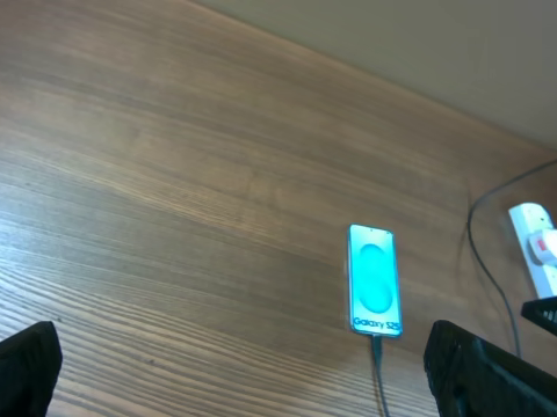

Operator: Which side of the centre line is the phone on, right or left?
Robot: Right.
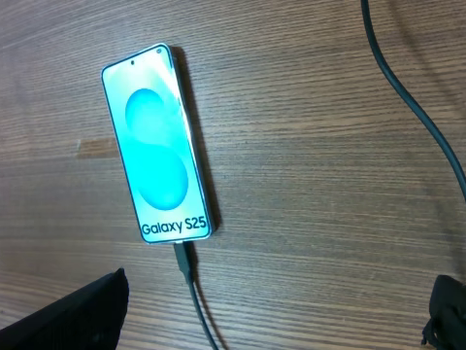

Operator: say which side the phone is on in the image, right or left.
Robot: Left.
